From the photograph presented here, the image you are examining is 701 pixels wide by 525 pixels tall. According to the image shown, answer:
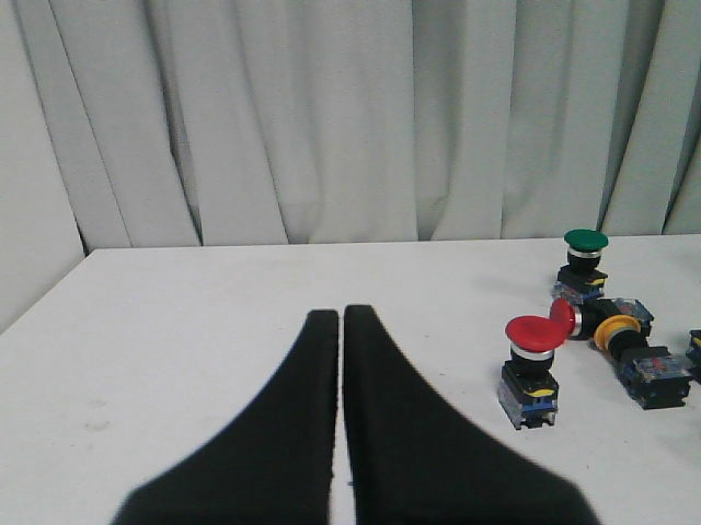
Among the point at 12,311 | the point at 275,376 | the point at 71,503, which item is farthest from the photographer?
the point at 12,311

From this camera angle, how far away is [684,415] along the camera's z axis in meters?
0.42

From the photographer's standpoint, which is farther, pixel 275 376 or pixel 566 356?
pixel 566 356

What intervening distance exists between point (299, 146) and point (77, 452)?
0.38 meters

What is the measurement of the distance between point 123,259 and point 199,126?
0.21 meters

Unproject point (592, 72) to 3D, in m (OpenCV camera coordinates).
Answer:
(0.258, -0.177, 0.579)

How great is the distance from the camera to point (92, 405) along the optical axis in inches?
18.41

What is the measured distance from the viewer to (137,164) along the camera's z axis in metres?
0.66

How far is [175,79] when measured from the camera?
60.3 centimetres

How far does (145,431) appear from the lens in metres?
0.44

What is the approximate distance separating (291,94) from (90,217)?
0.999ft

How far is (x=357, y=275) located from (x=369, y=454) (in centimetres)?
57.3

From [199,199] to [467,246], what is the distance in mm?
343

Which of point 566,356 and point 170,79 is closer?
point 566,356

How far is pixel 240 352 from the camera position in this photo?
0.53m

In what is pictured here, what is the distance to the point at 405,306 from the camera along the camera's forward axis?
1.913 ft

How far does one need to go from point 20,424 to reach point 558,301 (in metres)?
0.47

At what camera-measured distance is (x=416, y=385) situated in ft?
0.30

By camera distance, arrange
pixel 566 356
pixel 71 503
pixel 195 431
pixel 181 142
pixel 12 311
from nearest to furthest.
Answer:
pixel 71 503 < pixel 195 431 < pixel 566 356 < pixel 12 311 < pixel 181 142

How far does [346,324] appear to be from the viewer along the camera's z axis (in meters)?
0.12

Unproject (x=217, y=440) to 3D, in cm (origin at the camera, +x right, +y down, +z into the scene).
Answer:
(-1.8, 2.7, 7.3)

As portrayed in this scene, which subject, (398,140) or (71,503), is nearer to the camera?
(71,503)

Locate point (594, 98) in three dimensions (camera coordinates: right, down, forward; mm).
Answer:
(264, -152, 588)
